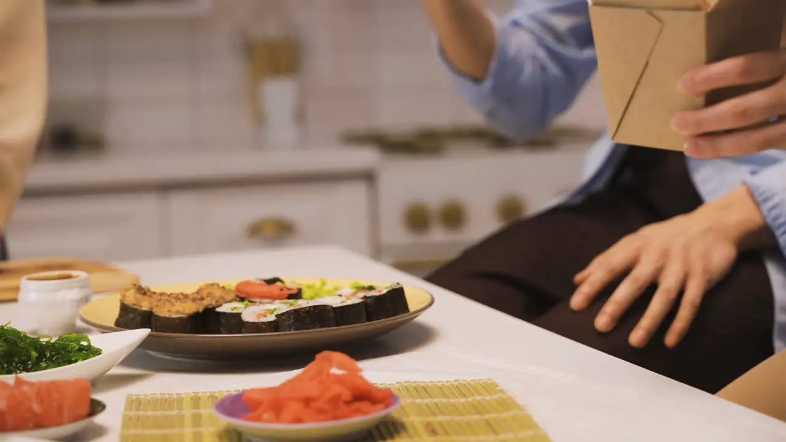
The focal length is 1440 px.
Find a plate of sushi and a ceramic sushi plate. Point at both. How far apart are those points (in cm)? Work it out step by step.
Plate of sushi: at (258, 315), depth ≈ 107.3 cm
Ceramic sushi plate: at (258, 341), depth ≈ 104.8 cm
Gap across the image ≈ 1.8 cm
Depth gap = 107.3 - 104.8 = 2.5 cm
Distance = √(gap across the image² + depth gap²) = √(1.8² + 2.5²) = 3.1 cm
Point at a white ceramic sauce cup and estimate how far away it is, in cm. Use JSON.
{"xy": [54, 299], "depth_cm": 117.3}
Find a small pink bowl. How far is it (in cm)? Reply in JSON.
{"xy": [298, 430], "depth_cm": 85.9}
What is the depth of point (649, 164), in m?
1.579
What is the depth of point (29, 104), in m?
1.470
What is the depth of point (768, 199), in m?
1.342
